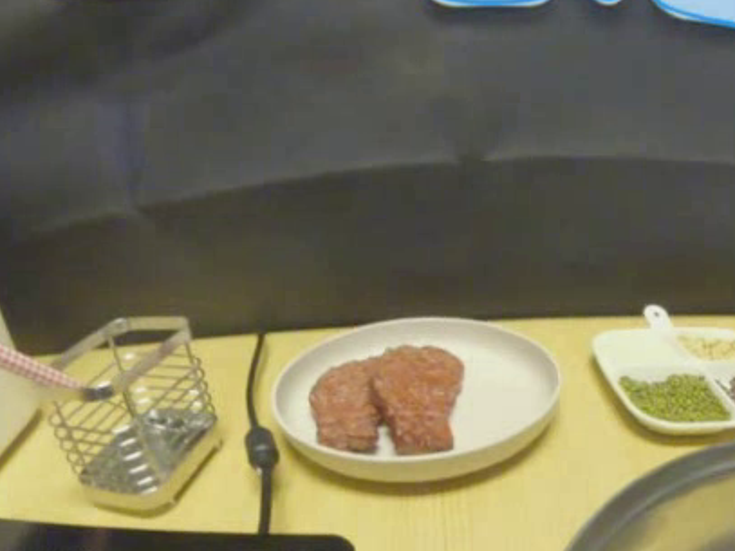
From where this photo was taken, how far away is the spot at pixel (338, 125)? Tell me briefly. Measured from the camera, the spot at pixel (338, 125) is 53.9 centimetres away.
From where this photo was taken, how far away is the spot at pixel (452, 485)? Tell me briefly. Measured from the camera, the spot at pixel (452, 485) is 33.8 centimetres away.
From where this photo was taken, how far away is the spot at pixel (649, 98)? Tell me briefly. Measured from the camera, the spot at pixel (649, 98) is 49.5 centimetres away.
From where this photo was taken, how far away is the spot at pixel (392, 26)? Tell me briefly. Measured from the camera, the spot at pixel (392, 26) is 50.1 centimetres away.
From where this photo was taken, how far away is the spot at pixel (112, 492)? Tell me briefly. Measured from the camera, the spot at pixel (112, 492) is 34.4 centimetres away.
From where this photo was taken, how far away is the spot at pixel (197, 74)? Tell me briefly. Measured from the camera, the spot at pixel (197, 74) is 52.8 centimetres away.
From the viewpoint of this shot, is the spot at pixel (470, 181) under 40 centimetres away? True or false? False
